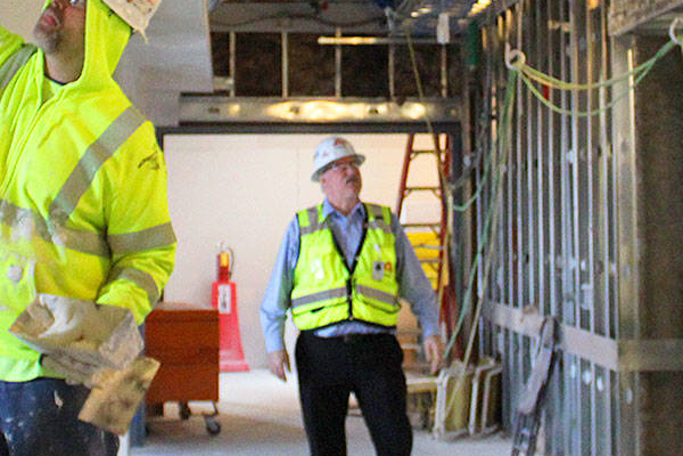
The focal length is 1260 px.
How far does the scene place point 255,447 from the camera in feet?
25.7

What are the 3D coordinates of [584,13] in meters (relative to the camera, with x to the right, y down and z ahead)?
(1.19, -1.05, 6.06)

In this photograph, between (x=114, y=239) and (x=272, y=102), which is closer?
(x=114, y=239)

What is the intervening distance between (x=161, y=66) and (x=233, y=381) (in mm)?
4945

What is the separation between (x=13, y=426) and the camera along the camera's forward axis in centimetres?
264

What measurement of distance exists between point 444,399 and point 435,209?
5.22m

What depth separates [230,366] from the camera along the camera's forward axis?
12883 millimetres

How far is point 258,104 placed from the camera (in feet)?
32.0

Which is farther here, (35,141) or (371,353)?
(371,353)

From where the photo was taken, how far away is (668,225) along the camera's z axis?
18.6 ft

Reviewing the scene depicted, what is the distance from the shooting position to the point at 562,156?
6548 millimetres

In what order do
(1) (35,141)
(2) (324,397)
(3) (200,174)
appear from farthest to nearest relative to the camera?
(3) (200,174) → (2) (324,397) → (1) (35,141)

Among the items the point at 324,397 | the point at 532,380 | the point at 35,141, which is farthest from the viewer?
the point at 532,380

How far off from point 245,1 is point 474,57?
212cm

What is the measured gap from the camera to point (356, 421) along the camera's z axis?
8677 millimetres

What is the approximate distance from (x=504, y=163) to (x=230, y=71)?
277cm

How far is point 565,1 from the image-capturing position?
21.1 feet

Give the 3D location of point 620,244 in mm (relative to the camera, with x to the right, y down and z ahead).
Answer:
(1261, 76, 5614)

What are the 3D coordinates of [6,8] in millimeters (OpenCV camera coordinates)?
(-957, -631, 3725)

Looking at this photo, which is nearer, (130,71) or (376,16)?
(130,71)

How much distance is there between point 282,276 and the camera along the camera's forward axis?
17.9ft

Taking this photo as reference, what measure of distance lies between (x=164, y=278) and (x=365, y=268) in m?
2.49

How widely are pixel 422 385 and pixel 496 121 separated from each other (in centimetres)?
177
